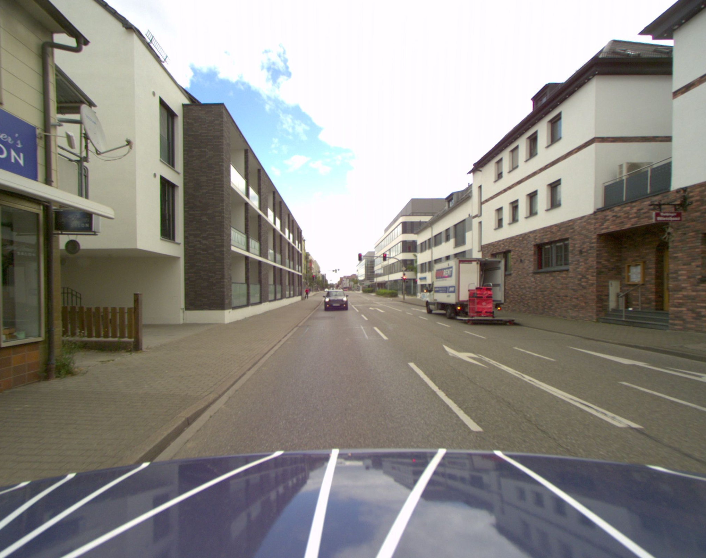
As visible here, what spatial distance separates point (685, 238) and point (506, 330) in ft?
18.6

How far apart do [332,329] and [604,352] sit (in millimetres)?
8364

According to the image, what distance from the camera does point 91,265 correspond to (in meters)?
12.5

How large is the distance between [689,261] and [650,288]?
247 cm

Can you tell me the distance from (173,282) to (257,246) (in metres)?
6.70

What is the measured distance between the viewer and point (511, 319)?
15975mm

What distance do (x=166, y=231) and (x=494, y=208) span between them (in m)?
18.6

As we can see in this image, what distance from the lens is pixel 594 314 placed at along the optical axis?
509 inches

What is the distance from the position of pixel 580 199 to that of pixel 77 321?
58.1ft

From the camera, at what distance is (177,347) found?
27.9ft

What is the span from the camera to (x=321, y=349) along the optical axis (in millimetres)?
8773

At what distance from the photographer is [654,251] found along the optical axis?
1174cm

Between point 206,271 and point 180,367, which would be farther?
point 206,271

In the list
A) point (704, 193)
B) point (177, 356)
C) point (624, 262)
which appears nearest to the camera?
point (177, 356)

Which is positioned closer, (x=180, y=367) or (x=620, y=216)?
(x=180, y=367)

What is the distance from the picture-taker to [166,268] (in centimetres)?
1271

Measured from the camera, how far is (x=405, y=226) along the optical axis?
2467 inches

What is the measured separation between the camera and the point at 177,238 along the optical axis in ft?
41.7

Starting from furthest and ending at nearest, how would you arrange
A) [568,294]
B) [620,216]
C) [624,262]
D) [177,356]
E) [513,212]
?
1. [513,212]
2. [568,294]
3. [624,262]
4. [620,216]
5. [177,356]

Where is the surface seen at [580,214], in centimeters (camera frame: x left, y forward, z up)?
(-932, 1375, 264)

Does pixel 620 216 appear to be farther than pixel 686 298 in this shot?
Yes

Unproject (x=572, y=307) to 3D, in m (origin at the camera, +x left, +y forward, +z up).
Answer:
(-9.31, 14.02, -1.25)

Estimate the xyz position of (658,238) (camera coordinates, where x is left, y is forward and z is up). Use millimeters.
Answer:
(-10497, 11612, 1371)
